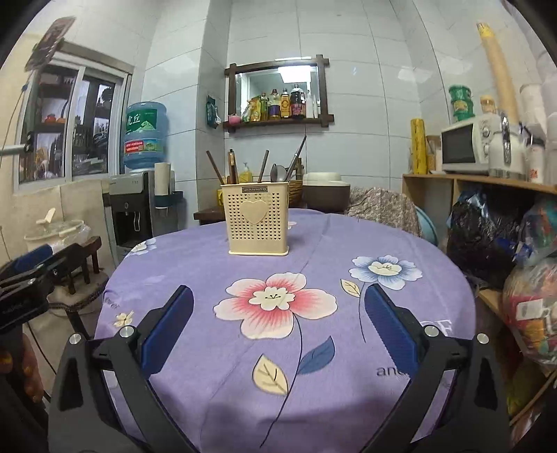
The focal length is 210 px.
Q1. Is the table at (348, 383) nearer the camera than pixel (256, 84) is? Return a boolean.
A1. true

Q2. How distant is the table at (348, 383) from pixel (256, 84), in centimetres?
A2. approximately 170.8 centimetres

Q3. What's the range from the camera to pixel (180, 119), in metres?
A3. approximately 1.079 metres

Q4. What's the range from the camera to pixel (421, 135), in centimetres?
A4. approximately 103.0 centimetres

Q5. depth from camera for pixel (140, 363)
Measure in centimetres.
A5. approximately 5.1 centimetres

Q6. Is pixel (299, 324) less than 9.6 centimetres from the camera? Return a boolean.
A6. false

